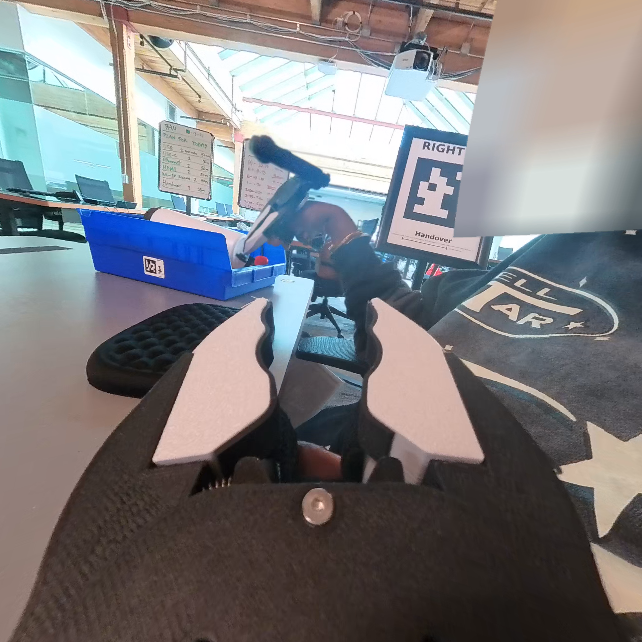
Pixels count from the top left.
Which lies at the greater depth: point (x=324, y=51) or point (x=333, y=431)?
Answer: Point (x=324, y=51).
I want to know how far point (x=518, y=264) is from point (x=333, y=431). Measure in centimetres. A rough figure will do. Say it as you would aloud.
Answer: Twenty-four centimetres.
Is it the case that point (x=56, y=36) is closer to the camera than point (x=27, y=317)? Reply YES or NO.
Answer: NO.
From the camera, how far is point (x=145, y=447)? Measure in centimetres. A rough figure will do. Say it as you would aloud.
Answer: Six centimetres.
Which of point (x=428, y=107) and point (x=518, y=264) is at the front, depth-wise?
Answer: Point (x=518, y=264).
